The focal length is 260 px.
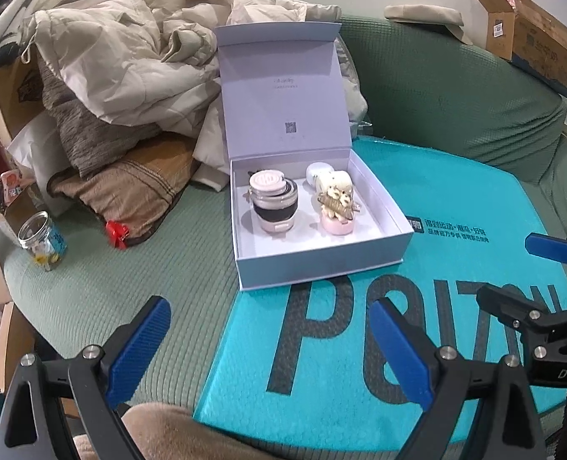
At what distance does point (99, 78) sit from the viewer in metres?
0.247

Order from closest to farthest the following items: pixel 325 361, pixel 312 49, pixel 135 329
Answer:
pixel 135 329 < pixel 325 361 < pixel 312 49

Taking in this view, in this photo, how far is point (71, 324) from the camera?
256mm

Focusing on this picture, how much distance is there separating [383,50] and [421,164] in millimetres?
293

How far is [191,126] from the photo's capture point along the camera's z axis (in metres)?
0.436

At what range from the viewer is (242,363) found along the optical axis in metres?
0.241

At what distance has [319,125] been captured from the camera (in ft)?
1.393

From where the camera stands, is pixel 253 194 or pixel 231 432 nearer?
pixel 231 432

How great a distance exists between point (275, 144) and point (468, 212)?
0.390 metres

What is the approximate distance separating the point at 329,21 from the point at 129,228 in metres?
0.596

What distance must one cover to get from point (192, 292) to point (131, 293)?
9.2 cm

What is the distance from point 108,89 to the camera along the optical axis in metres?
0.267

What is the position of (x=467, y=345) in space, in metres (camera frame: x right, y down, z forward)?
(0.233, 0.145, 0.239)

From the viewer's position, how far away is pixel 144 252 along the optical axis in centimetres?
35.5

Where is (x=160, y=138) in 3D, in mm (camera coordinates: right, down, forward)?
(-238, -178, 440)

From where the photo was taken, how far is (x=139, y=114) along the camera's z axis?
0.341 m

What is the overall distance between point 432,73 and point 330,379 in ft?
2.212

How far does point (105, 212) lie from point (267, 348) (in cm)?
35.1

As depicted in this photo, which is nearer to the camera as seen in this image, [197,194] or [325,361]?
[325,361]

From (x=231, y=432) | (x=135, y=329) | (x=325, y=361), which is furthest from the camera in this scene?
(x=325, y=361)

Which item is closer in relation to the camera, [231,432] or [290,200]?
[231,432]

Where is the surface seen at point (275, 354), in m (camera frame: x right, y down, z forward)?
(-0.007, 0.132, 0.250)

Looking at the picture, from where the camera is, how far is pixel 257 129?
1.351 feet
